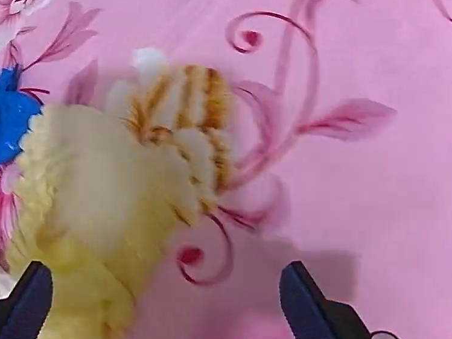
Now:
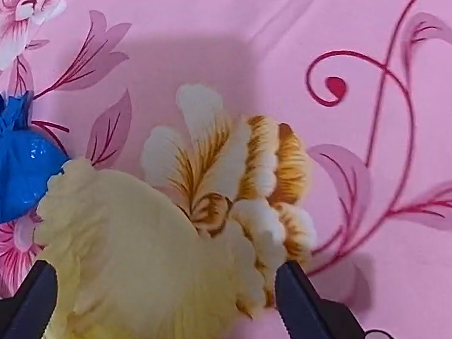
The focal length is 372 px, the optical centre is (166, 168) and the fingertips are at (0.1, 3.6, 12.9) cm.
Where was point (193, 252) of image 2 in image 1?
[141, 172]
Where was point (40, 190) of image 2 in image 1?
[23, 131]
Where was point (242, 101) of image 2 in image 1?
[180, 56]
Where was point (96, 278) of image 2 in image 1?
[66, 205]
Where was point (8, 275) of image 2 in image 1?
out of view
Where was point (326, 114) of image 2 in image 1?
[244, 59]
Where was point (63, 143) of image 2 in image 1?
[44, 102]
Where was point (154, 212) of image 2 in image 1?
[109, 139]
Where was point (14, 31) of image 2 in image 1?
[8, 22]
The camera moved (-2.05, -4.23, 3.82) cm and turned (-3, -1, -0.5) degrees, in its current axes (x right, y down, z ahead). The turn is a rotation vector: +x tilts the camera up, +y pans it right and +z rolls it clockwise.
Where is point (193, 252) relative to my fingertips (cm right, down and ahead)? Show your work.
Same point in image 1: (141, 172)
Lens distortion: small
Corrected for the turn = (141, 172) rotated by (3, 1, 0.5) degrees = (148, 152)
Disparity in y = 152 - 252 = -100 px
Pixels from centre = 152 - 168 = -16 px
Depth = (focal length · move down - pixels from centre · move ahead) / disparity = (372 · (-4.23) - (-16) · 3.82) / (-100) = (-1573.56 - (-61.12)) / (-100) = -1512.44 / (-100) = 15.1 cm
Right of the camera = (x - centre x) · depth / focal length = (193 - 166) · 15.1 / 372 = 1.1 cm
Down from the camera = (y - centre y) · depth / focal length = (252 - 168) · 15.1 / 372 = 3.4 cm
From the fingertips = (right, down, depth) - fingertips = (1.1, 3.4, 15.1) - (0.1, 3.6, 12.9) = (1.0, -0.2, 2.2) cm
Would closing now pinch that exact spot? no
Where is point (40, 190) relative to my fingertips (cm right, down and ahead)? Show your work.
Same point in image 1: (23, 131)
Lens distortion: small
Corrected for the turn = (23, 131) rotated by (3, 1, 0.5) degrees = (30, 110)
Disparity in y = 110 - 190 = -80 px
Pixels from centre = 110 - 168 = -58 px
Depth = (focal length · move down - pixels from centre · move ahead) / disparity = (372 · (-4.23) - (-58) · 3.82) / (-80) = (-1573.56 - (-221.56)) / (-80) = -1352 / (-80) = 16.9 cm
Right of the camera ≈ -6.0 cm
Down from the camera ≈ 1.1 cm
From the fingertips = (right, down, depth) - fingertips = (-6.0, 1.1, 16.9) - (0.1, 3.6, 12.9) = (-6.1, -2.5, 4.0) cm
Would closing now pinch that exact spot? no
